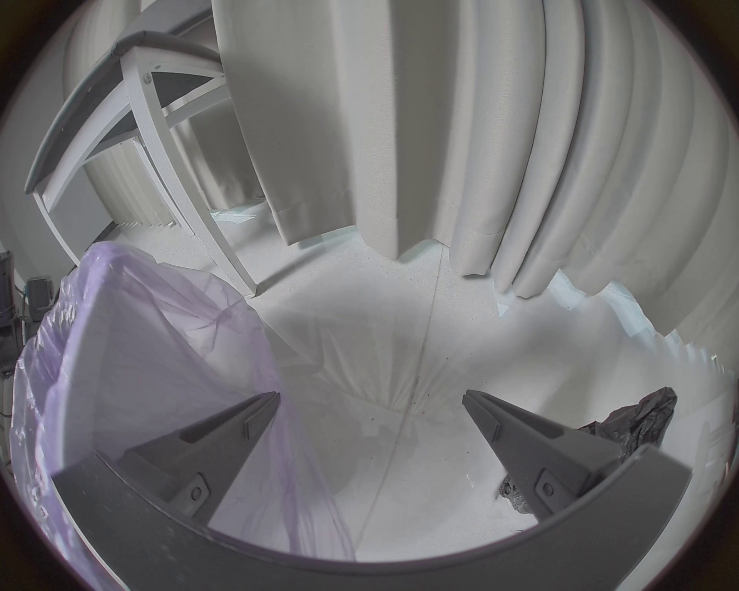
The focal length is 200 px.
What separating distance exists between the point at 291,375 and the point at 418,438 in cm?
18.2

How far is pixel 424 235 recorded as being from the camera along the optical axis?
34.4cm

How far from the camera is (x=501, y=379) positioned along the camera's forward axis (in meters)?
0.222

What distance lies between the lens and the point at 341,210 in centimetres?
37.8

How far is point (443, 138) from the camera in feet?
0.721

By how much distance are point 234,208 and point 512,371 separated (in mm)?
851

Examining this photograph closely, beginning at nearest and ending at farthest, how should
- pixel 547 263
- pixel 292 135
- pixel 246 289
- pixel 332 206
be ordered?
1. pixel 547 263
2. pixel 292 135
3. pixel 246 289
4. pixel 332 206

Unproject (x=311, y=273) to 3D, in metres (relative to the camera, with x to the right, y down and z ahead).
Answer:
(-0.107, -0.043, 0.366)

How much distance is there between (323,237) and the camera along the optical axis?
42.7 centimetres

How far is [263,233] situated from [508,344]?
1.899 feet

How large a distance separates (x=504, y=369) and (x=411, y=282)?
19.5 centimetres

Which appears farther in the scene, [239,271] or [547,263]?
[239,271]

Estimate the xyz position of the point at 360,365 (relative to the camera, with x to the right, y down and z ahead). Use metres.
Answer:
(-0.011, 0.092, 0.256)

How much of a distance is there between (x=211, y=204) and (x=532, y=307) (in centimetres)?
96.9

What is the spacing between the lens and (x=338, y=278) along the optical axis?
353mm

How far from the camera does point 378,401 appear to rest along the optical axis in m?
0.226

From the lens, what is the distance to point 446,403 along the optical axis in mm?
216

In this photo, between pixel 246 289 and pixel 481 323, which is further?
pixel 246 289

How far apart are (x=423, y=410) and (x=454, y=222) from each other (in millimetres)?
288

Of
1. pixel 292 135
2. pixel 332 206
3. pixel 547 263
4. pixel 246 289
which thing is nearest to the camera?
pixel 547 263

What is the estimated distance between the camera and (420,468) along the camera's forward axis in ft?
0.572

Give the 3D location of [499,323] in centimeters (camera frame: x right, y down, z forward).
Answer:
(20.1, 4.2, 27.3)
